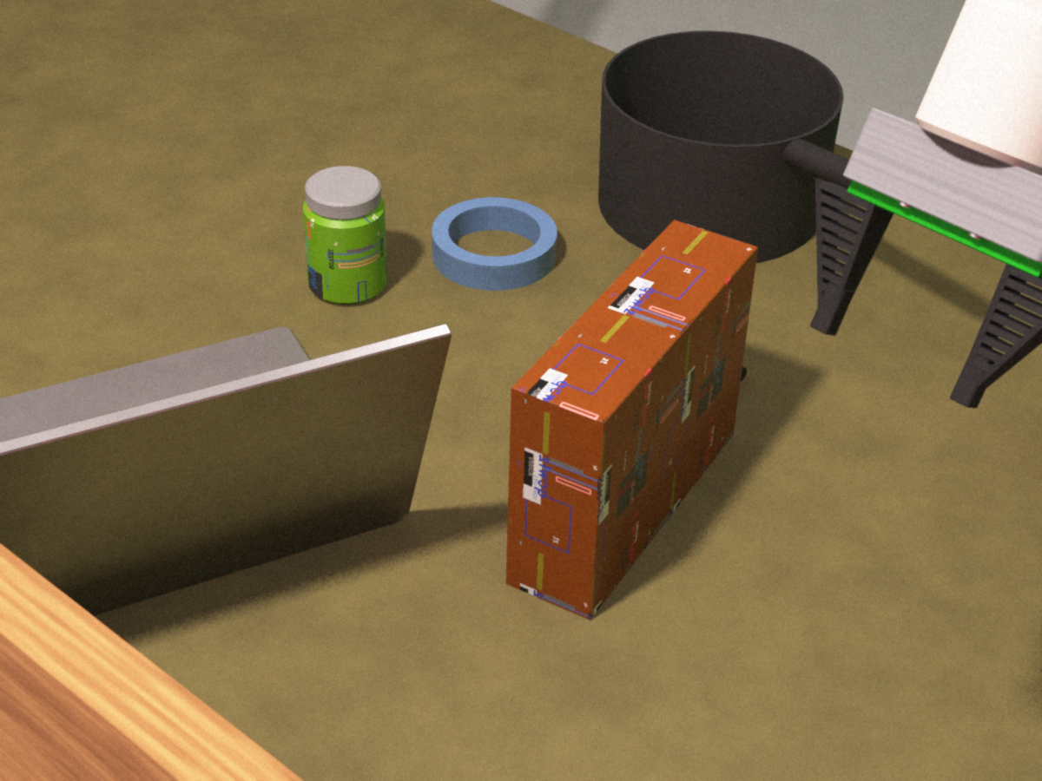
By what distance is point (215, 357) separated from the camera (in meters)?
1.28

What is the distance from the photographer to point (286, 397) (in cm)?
96.9

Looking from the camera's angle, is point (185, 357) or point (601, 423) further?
point (185, 357)

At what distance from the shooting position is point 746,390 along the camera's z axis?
128.9 centimetres

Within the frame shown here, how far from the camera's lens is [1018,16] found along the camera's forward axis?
0.65 m

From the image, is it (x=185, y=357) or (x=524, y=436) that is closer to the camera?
(x=524, y=436)

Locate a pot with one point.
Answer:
(717, 109)

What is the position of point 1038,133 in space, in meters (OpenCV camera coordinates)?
(0.197, -0.098, 0.654)

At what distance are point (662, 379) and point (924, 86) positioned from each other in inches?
87.00

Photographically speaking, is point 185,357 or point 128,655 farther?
point 185,357

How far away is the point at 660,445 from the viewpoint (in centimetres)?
110.3

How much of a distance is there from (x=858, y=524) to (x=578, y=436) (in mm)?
263

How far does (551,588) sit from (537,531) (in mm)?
46

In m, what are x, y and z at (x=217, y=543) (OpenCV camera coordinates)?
(-0.191, 0.096, 1.080)

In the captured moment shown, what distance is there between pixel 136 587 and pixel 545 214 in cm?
51.2

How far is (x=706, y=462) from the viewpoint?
1209 millimetres

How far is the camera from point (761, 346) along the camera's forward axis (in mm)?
1333

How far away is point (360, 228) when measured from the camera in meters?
1.32
